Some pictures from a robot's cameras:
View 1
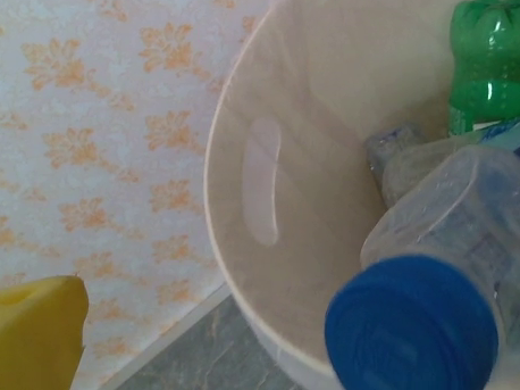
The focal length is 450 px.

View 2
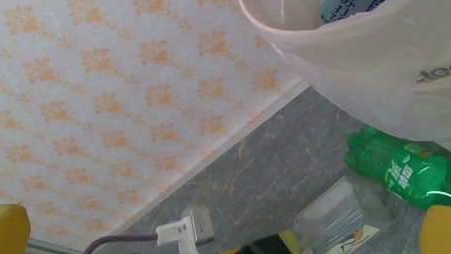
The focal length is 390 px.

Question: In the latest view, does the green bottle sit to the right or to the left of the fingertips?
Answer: Right

